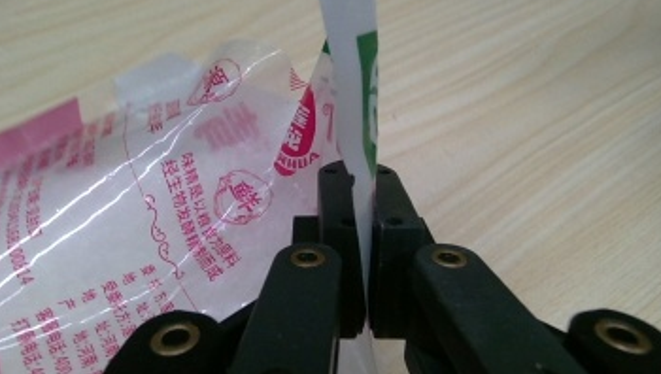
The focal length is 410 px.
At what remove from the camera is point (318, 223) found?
0.096 metres

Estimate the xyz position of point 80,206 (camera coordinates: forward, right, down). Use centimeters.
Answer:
(15.1, -9.3, 0.7)

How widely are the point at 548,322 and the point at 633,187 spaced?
0.075 m

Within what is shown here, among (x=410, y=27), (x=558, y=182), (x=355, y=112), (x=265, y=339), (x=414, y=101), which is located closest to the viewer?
(x=265, y=339)

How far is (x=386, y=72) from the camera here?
0.198m

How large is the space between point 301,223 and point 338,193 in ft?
0.037

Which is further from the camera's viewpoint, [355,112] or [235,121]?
[235,121]

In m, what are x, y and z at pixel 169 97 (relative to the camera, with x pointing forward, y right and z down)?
(0.182, -0.072, -0.040)

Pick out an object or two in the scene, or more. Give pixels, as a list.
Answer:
- clear packet (97, 225)

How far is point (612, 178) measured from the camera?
17.1cm

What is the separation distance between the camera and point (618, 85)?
20.0 centimetres

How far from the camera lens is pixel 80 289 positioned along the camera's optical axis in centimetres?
13.6

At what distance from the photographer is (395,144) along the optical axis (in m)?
0.175

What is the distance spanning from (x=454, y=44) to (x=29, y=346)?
0.714 feet

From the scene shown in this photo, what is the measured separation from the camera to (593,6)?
23.4 centimetres

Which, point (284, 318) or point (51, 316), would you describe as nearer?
point (284, 318)

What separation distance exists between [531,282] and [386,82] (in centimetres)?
10.7

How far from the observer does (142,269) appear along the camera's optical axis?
14.2 cm
